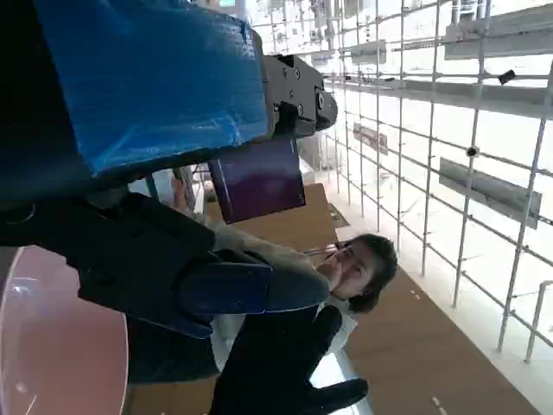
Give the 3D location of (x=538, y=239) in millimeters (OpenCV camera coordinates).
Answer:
(1957, 218, 2492)

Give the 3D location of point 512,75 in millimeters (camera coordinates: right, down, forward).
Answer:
(1698, -958, 2399)

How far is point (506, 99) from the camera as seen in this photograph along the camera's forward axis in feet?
8.198

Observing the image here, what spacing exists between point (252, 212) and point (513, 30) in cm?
238.0

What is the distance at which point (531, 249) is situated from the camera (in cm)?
254.2

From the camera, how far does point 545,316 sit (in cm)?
256.1

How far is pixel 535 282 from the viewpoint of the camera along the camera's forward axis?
2.579 metres

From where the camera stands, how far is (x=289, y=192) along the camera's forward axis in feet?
4.555

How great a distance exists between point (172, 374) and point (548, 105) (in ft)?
8.779

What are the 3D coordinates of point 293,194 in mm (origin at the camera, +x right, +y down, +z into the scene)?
(74, -64, 1395)

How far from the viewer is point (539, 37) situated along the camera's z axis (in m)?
2.191

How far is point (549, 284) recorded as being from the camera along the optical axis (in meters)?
2.467

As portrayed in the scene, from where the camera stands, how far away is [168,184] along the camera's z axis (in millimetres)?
1108

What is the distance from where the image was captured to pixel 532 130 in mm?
2364

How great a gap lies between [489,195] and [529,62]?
40.70 inches
